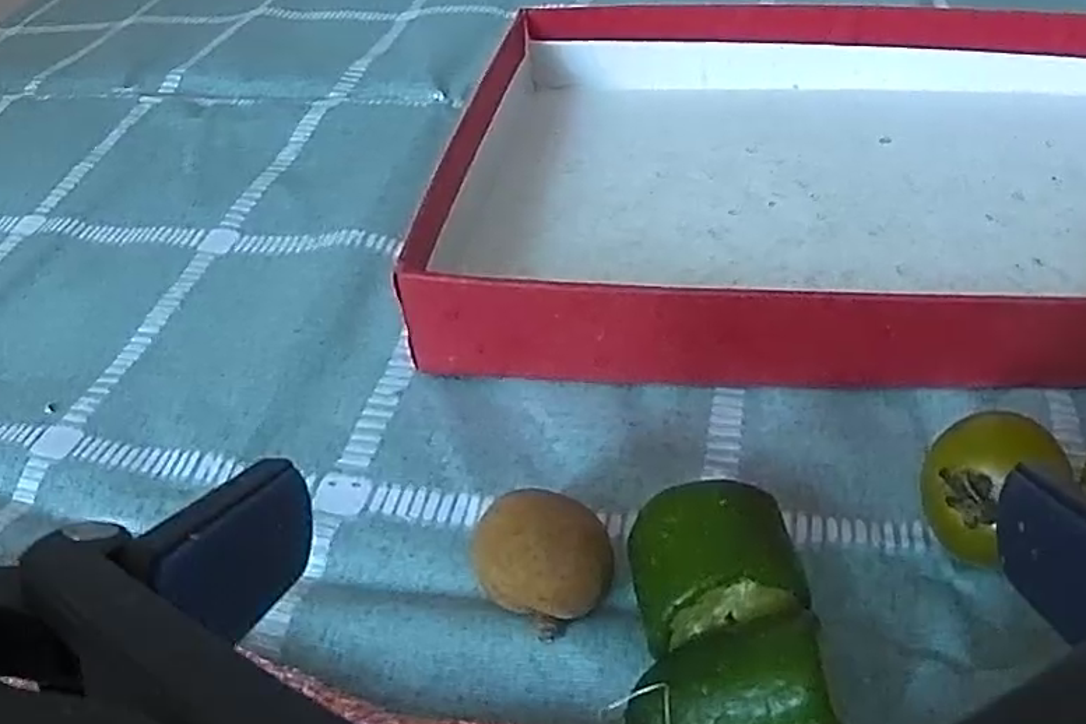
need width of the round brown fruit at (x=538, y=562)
Approximately 3.0 centimeters.
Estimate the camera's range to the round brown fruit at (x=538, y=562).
The camera is 19.7 centimeters from the round brown fruit at (x=538, y=562).
